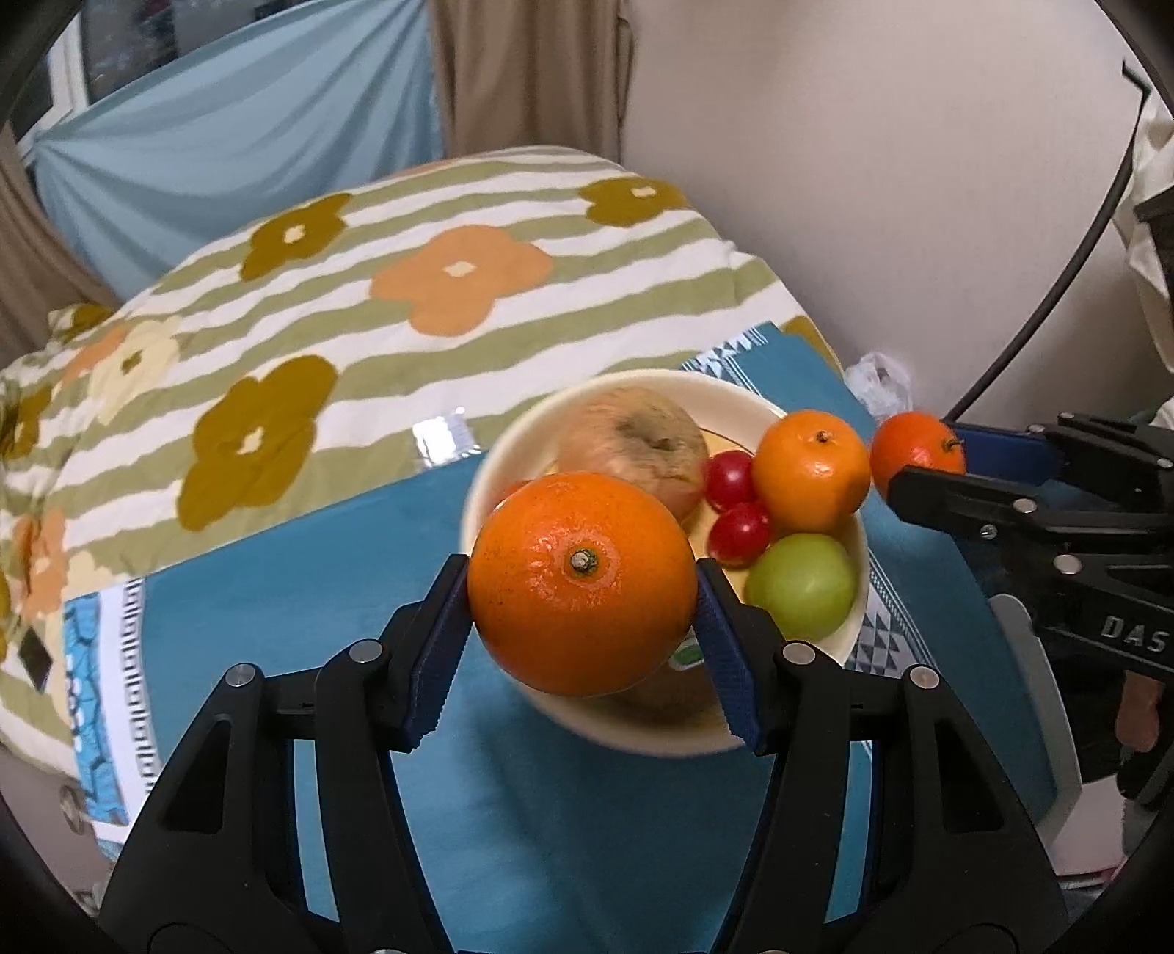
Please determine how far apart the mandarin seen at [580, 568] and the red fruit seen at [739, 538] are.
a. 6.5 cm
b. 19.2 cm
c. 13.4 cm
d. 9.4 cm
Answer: c
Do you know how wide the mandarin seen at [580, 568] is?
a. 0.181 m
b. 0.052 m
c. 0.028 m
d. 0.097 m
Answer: b
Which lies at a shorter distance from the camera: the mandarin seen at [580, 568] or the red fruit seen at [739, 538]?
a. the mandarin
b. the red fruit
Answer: a
